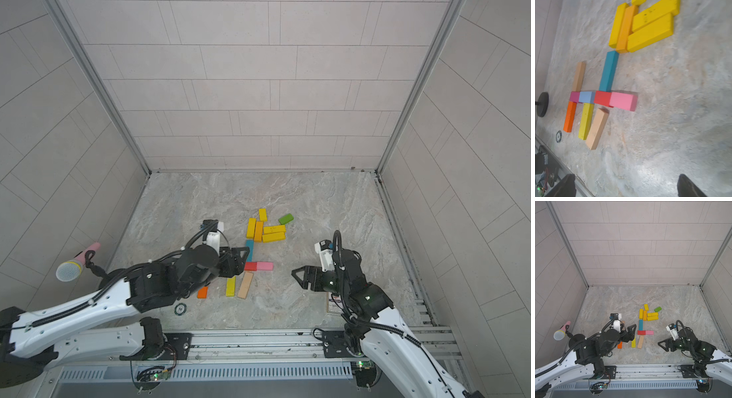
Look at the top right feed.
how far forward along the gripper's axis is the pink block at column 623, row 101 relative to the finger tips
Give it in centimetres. 16.1 centimetres
